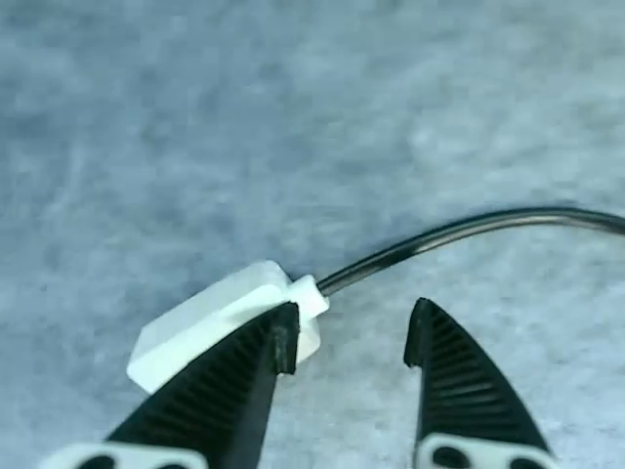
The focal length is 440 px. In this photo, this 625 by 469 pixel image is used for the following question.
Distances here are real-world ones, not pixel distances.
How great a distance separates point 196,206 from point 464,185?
0.196 ft

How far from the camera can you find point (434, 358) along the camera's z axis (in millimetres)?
98

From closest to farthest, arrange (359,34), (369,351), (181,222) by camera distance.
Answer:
(359,34), (181,222), (369,351)

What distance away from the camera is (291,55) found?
3.09 inches

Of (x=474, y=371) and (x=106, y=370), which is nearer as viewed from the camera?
(x=474, y=371)

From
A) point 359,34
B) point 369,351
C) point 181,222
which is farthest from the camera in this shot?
point 369,351

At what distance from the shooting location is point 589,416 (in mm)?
155

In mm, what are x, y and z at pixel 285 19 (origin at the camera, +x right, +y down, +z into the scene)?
(-6, -37, 75)

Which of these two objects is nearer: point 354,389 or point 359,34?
point 359,34

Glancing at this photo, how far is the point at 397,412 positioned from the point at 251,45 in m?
0.129

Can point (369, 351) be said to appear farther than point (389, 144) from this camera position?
Yes

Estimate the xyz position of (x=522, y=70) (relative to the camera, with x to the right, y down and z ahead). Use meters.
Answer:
(0.036, -0.030, 0.079)

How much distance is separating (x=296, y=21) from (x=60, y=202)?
0.222ft

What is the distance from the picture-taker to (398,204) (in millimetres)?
99

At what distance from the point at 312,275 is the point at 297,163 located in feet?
0.109

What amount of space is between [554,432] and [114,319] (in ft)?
0.511

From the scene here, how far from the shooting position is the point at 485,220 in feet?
0.331

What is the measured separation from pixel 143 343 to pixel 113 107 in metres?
0.070

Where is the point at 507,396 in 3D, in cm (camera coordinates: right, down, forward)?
(3.6, 3.2, 8.8)

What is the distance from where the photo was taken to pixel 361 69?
0.080 meters

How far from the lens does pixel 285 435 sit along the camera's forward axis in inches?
6.57

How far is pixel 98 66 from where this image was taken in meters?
0.081

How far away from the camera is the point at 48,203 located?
0.101 metres
